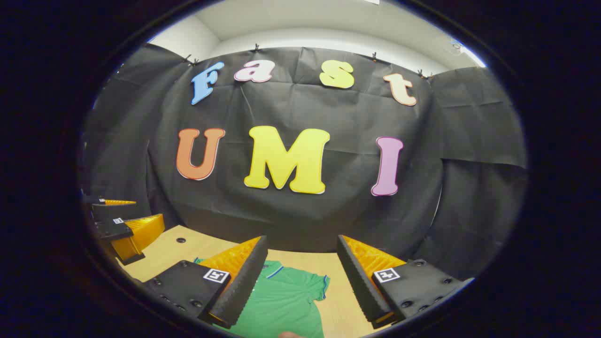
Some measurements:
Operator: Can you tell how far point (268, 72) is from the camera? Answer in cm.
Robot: 65.6cm
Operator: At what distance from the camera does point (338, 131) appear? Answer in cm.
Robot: 64.8cm
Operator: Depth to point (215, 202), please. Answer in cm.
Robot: 64.1cm
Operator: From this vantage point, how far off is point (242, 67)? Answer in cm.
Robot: 65.6cm
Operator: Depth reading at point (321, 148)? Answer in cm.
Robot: 64.0cm
